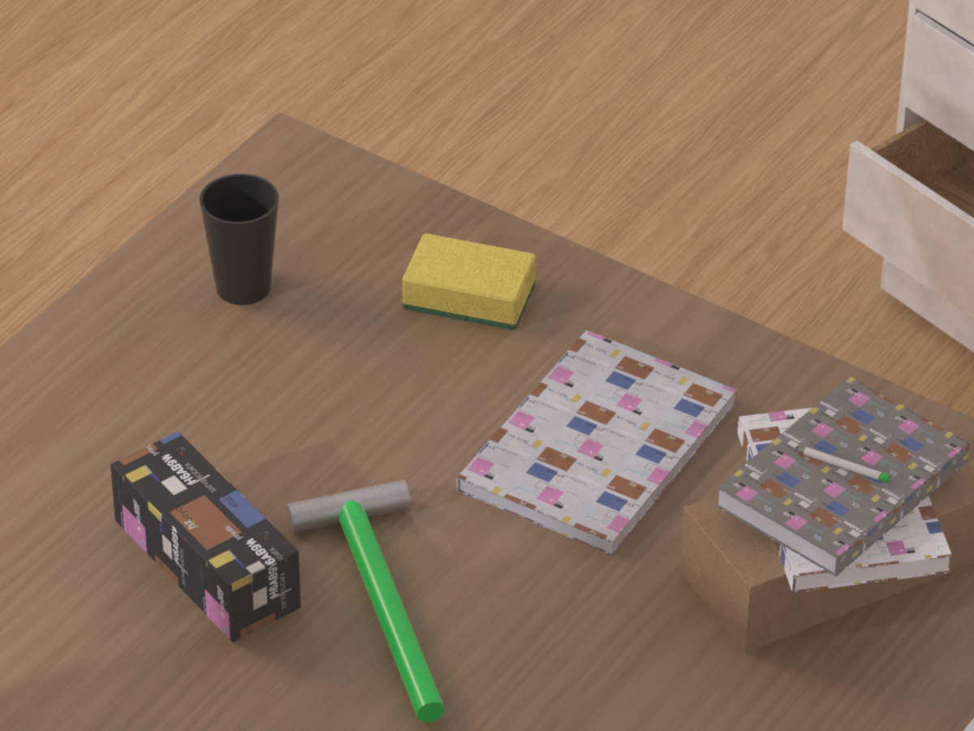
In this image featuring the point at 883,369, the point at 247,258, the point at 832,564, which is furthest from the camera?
the point at 883,369

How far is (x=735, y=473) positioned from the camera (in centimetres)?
327.8

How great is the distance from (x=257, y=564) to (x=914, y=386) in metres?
1.641

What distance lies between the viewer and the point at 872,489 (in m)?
3.264

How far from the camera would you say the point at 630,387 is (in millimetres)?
3521

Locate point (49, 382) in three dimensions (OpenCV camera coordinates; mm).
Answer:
(-414, 17, 3546)

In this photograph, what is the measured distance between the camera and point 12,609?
332.2 centimetres

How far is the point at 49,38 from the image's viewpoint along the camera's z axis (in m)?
5.252

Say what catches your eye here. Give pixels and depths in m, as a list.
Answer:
- box [206, 536]: 3.290 m
- hammer [377, 577]: 3.320 m

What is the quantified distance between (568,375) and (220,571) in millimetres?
447

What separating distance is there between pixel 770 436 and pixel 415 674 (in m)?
0.392

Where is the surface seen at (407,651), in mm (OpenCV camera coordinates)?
(-69, 248, 3252)

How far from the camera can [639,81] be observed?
5188mm

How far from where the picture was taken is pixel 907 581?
3.341m

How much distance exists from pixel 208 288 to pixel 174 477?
35.0 cm

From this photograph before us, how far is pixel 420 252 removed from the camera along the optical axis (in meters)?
3.633

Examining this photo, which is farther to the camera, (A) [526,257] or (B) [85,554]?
(A) [526,257]
